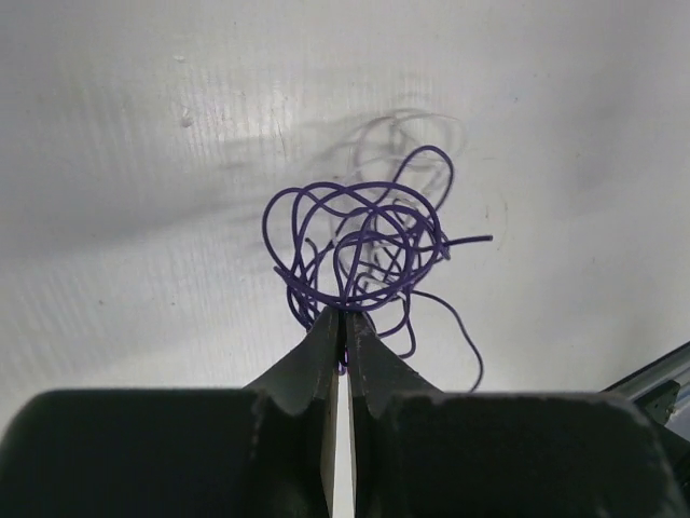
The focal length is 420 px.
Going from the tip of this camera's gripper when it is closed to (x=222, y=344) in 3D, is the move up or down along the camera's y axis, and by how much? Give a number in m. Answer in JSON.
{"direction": "down", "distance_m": 0.022}

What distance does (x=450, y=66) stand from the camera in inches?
8.36

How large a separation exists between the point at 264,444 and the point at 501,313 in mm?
299

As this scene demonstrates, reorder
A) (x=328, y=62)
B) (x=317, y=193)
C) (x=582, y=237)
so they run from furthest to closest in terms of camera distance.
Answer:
(x=582, y=237), (x=317, y=193), (x=328, y=62)

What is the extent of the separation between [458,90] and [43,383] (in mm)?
237

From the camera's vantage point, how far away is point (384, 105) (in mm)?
203

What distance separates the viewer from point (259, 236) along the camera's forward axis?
0.197 m

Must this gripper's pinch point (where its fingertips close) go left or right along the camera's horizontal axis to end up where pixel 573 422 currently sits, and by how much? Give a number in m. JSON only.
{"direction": "right", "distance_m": 0.019}

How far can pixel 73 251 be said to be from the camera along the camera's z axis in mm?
162

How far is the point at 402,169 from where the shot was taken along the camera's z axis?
0.221 meters

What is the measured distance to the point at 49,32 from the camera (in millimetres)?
136

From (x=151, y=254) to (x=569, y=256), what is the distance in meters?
0.293

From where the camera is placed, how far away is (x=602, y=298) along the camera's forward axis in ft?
1.218

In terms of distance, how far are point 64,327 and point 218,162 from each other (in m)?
0.092

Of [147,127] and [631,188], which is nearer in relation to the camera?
[147,127]

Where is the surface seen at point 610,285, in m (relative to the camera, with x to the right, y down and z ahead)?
(0.232, 0.017, 0.370)

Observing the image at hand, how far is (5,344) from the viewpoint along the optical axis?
16.2 cm

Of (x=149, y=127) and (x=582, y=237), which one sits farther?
(x=582, y=237)

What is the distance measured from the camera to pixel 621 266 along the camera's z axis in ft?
1.206

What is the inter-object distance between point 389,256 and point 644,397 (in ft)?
1.471

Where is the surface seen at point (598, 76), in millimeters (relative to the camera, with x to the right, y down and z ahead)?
(161, -121, 267)

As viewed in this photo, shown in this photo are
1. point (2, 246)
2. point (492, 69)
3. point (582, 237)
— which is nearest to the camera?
point (2, 246)

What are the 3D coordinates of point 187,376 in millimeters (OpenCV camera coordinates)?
(-78, 53, 205)

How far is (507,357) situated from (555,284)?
6.8 centimetres

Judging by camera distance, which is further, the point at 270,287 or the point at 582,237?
the point at 582,237

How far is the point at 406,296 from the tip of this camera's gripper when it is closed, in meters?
0.107

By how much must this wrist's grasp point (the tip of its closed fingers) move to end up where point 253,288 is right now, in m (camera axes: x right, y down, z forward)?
(-0.044, -0.006, 0.056)
